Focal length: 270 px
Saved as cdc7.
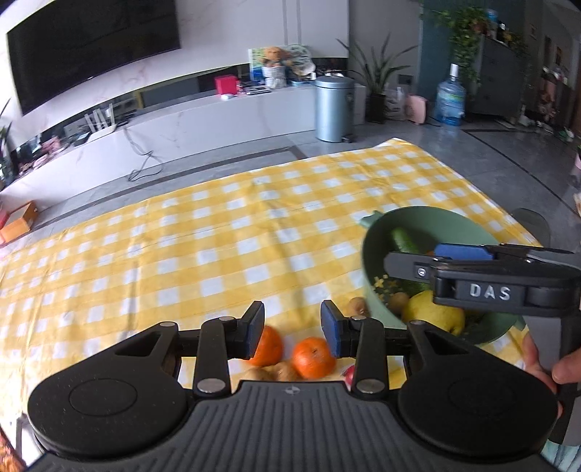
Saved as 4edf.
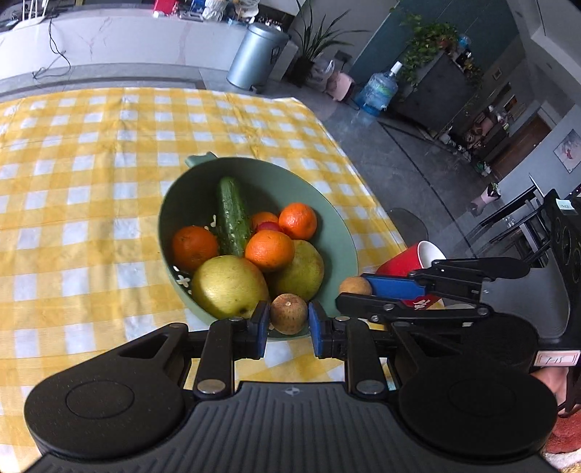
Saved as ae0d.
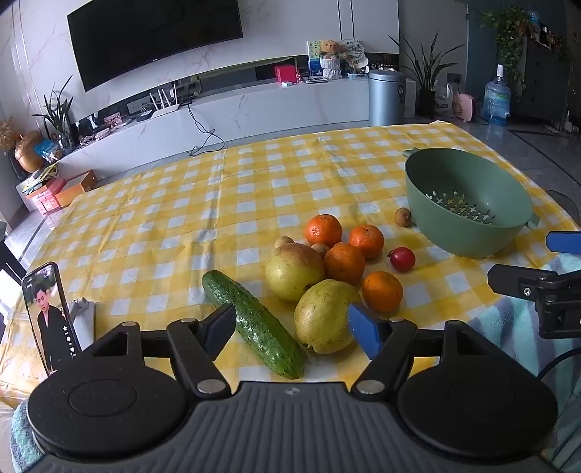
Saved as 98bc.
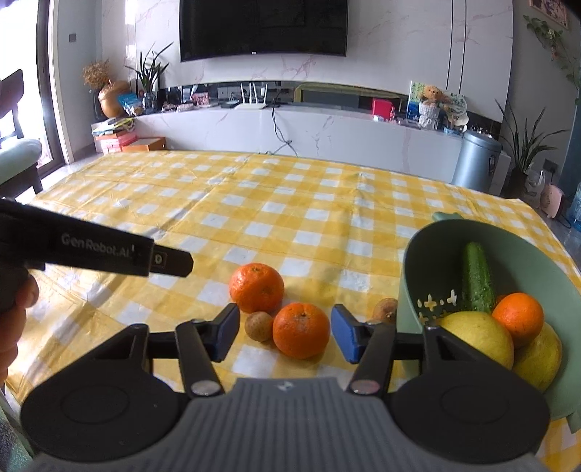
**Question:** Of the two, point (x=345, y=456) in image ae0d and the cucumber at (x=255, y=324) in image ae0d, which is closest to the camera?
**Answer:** point (x=345, y=456) in image ae0d

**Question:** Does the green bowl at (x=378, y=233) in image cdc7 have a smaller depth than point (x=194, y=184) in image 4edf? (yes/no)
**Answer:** no

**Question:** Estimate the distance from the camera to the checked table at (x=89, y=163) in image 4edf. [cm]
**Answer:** 27.1 cm

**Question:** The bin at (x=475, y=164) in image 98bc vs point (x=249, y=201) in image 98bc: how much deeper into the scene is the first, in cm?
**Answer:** 79.8 cm

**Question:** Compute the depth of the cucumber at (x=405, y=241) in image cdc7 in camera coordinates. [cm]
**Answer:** 29.9 cm

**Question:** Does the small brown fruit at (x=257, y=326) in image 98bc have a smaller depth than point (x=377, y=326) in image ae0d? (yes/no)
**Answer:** no

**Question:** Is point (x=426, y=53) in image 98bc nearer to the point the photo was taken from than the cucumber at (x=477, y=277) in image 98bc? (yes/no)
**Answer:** no

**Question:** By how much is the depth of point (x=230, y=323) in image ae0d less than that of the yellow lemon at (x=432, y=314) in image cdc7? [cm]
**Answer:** 8.7 cm

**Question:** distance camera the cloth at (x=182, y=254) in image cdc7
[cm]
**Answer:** 38.6 cm

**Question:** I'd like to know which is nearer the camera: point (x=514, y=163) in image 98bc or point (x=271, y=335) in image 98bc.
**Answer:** point (x=271, y=335) in image 98bc

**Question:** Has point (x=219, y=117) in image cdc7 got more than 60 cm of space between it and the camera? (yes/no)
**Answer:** yes

